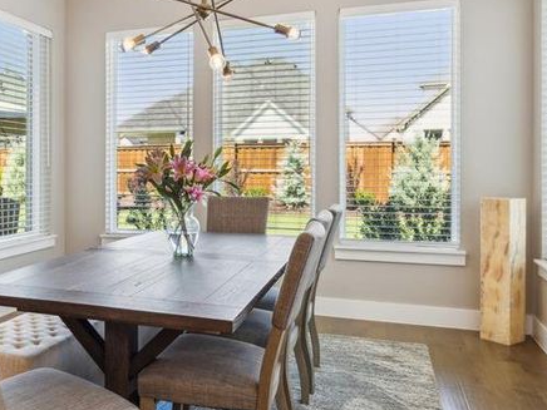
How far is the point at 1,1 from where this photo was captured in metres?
4.09

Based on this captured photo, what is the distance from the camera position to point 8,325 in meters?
2.74

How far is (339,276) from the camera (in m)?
4.75

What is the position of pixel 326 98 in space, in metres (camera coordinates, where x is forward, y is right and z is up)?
(4.70, 0.40, 0.86)

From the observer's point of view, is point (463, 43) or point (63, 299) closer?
point (63, 299)

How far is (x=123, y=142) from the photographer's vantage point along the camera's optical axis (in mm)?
5104

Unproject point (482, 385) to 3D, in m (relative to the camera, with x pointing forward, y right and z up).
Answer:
(3.43, 1.07, -0.95)

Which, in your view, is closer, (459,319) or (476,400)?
(476,400)

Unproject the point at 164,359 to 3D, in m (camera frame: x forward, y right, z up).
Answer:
(2.12, -0.41, -0.57)

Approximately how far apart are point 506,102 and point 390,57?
0.86m

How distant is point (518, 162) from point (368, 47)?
1.35 m

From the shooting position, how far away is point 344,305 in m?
4.74

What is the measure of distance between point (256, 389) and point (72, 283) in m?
0.77

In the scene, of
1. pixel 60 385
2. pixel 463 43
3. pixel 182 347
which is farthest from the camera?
pixel 463 43

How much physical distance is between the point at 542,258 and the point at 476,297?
55 centimetres

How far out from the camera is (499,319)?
4235 mm

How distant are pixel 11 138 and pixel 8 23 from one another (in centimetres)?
94

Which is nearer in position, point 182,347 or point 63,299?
point 63,299

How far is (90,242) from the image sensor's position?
5163mm

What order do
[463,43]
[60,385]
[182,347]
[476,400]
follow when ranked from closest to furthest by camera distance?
[60,385] → [182,347] → [476,400] → [463,43]

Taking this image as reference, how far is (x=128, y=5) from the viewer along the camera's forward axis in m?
4.94

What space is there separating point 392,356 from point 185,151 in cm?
193

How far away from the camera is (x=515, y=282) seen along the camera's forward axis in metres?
4.22
